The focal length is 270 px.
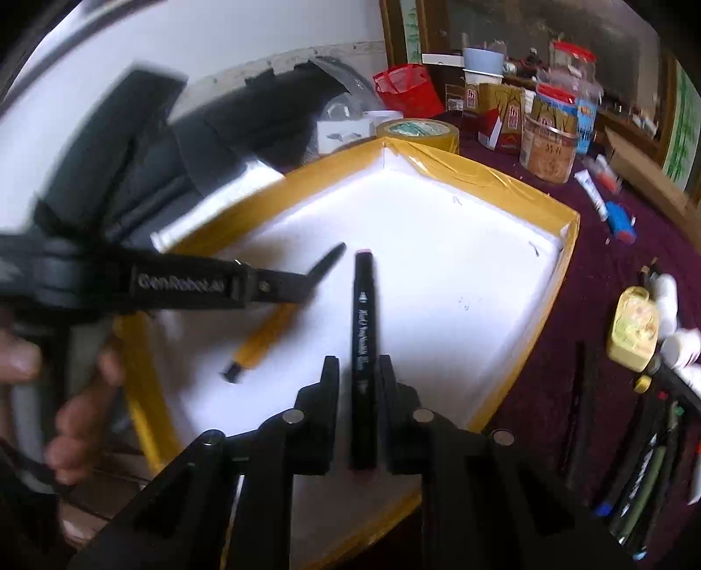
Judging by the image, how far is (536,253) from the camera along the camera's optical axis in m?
0.188

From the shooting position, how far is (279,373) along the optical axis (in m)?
0.148

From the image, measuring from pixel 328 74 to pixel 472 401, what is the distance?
139.8 cm

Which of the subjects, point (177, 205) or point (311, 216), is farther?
point (177, 205)

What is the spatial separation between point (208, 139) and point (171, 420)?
1045mm

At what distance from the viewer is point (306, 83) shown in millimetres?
938

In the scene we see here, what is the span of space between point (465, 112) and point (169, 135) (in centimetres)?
98.5

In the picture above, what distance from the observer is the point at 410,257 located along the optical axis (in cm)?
19.6

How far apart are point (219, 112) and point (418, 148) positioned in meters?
0.990

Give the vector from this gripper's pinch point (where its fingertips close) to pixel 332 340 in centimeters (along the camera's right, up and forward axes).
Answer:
(-1.3, 1.0, 2.9)

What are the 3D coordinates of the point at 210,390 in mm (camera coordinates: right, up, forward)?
(-87, -58, 143)

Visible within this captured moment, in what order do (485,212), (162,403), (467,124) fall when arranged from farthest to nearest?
(467,124)
(485,212)
(162,403)

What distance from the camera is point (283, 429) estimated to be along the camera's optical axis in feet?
0.235

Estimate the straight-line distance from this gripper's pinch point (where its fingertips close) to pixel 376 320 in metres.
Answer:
0.043

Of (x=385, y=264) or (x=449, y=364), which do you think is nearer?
(x=449, y=364)

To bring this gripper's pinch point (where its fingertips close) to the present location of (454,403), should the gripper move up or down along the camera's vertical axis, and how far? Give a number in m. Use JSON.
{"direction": "down", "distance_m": 0.020}

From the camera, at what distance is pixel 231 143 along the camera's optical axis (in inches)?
33.71

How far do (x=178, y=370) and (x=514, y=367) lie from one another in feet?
0.647

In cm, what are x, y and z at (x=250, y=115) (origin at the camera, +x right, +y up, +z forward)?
(-41.6, 73.9, 86.8)

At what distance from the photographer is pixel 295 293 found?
15.4cm

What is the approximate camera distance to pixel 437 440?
0.214ft

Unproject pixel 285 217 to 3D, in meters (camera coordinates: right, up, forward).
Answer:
(-0.063, 0.074, 0.242)

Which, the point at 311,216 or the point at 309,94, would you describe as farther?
the point at 309,94

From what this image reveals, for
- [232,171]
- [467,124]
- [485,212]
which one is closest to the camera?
[485,212]

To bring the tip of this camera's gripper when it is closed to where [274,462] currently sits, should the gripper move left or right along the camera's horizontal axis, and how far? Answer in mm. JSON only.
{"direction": "left", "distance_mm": 21}

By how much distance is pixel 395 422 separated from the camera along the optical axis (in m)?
0.077

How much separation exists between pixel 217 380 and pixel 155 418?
0.049m
